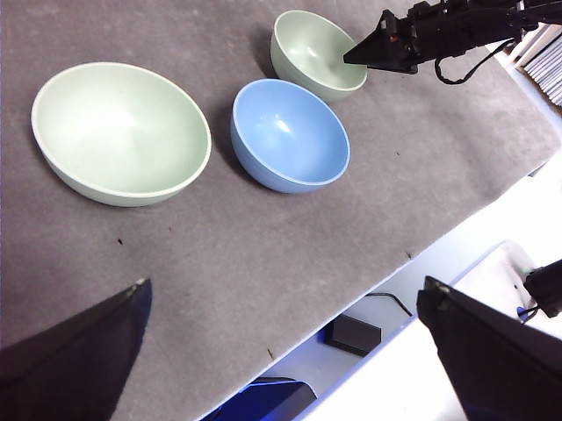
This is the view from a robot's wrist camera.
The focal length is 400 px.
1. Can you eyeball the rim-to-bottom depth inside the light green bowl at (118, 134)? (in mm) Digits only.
52
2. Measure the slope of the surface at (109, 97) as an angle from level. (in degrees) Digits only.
62
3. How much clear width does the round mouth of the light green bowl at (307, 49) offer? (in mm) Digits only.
133
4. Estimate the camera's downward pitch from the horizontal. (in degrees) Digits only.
50
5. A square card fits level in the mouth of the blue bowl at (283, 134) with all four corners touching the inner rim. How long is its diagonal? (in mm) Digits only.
134
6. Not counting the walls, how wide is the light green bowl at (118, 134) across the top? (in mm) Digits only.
132
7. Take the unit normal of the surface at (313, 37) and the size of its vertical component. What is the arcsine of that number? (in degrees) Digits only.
30
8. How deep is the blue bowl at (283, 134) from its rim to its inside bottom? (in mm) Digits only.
52
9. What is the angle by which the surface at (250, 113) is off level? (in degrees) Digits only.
59
